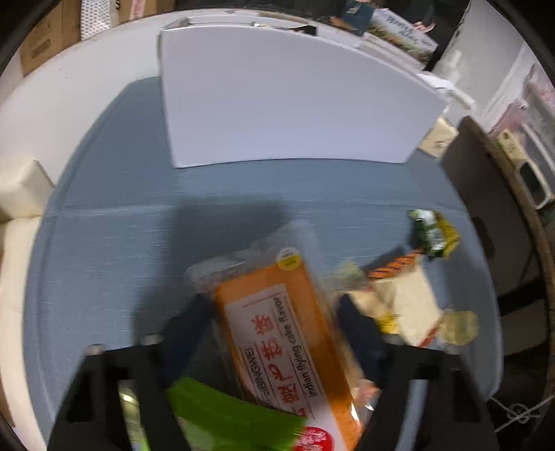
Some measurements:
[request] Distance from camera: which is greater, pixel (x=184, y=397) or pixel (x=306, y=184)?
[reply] pixel (x=306, y=184)
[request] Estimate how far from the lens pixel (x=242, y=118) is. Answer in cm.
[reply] 14.2
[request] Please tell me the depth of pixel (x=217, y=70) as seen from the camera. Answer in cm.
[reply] 10.0
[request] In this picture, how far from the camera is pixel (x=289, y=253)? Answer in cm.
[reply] 11.1
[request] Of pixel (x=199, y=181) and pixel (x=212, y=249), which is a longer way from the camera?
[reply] pixel (x=199, y=181)
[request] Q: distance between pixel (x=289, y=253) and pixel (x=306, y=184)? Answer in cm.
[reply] 9.7
